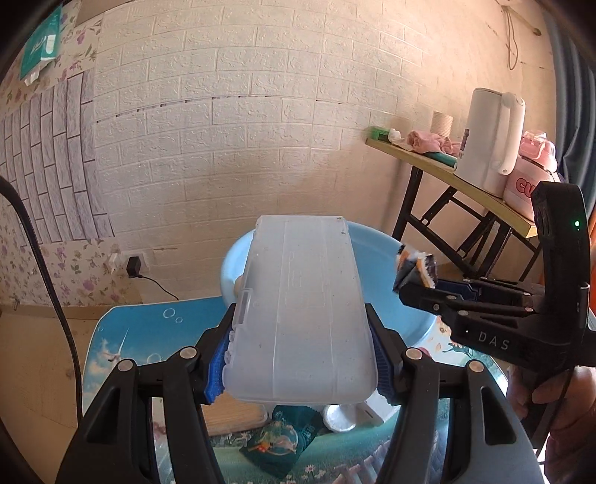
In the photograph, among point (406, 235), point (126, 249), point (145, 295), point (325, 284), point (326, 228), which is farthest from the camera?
point (406, 235)

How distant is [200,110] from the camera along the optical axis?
0.498 meters

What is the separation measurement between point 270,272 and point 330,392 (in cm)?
6.1

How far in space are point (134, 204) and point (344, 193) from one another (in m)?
0.710

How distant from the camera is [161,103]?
17.49 inches

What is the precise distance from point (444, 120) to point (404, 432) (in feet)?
2.642

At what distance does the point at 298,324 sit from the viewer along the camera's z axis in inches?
3.55

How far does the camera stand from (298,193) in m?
0.732

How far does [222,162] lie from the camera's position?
60.4 cm

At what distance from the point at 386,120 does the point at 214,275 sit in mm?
836

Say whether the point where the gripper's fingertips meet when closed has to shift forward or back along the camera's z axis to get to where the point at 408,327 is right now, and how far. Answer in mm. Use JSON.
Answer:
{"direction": "forward", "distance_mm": 87}

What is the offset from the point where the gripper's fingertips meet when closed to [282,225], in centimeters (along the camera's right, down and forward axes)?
(-1.0, -4.9, 0.3)

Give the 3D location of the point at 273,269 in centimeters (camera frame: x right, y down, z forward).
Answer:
(-1.2, 1.0, 11.0)

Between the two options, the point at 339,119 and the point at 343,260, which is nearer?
the point at 343,260

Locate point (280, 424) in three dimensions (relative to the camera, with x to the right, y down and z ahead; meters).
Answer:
(-0.018, 0.168, 0.172)

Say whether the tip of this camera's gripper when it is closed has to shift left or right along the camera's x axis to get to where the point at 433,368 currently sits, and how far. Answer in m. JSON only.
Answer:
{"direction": "right", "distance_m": 0.047}

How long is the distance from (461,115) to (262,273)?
1116 mm

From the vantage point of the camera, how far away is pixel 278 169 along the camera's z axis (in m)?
0.667

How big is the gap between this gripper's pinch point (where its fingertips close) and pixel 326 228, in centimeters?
4.9

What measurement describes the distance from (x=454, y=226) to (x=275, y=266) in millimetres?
1315

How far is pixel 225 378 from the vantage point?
0.074 m

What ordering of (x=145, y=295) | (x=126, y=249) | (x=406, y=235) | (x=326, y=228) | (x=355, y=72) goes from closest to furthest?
(x=326, y=228) → (x=355, y=72) → (x=126, y=249) → (x=145, y=295) → (x=406, y=235)

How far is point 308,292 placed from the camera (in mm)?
101

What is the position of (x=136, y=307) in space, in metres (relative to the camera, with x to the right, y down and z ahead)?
(-0.255, 0.092, 0.282)

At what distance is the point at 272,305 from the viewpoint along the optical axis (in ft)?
0.316

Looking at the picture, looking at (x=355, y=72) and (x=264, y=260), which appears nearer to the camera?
(x=264, y=260)

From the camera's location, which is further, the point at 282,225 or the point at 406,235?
the point at 406,235
